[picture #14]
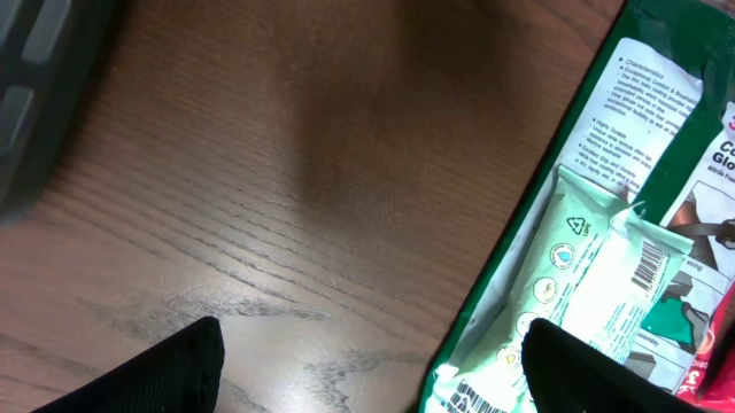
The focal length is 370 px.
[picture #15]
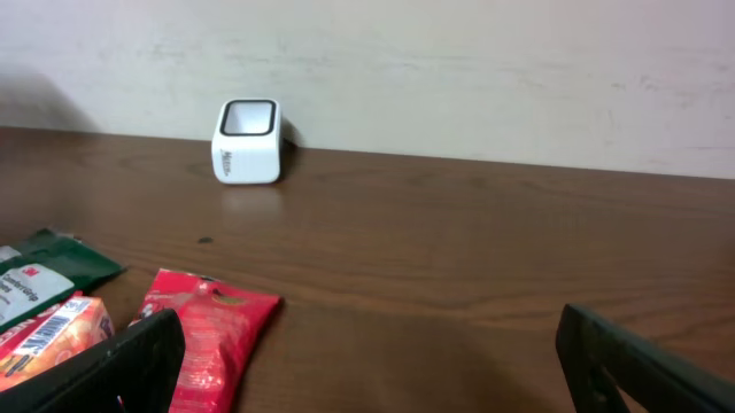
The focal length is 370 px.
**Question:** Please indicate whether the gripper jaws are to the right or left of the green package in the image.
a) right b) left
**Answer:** a

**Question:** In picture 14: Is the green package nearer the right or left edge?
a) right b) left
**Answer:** a

